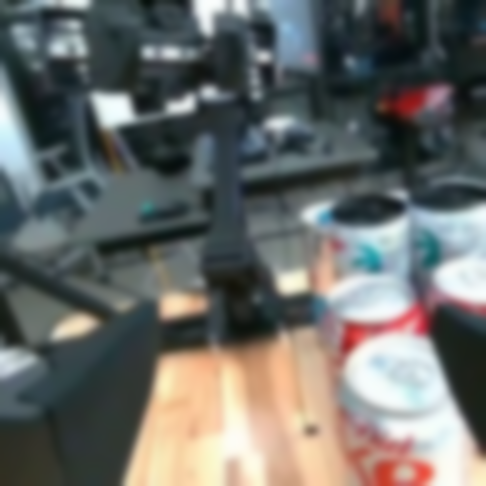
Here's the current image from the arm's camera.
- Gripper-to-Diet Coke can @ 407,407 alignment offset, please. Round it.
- Correction is 2 in right and 3 in down.
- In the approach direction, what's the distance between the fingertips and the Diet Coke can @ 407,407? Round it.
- The Diet Coke can @ 407,407 is 2 in ahead.
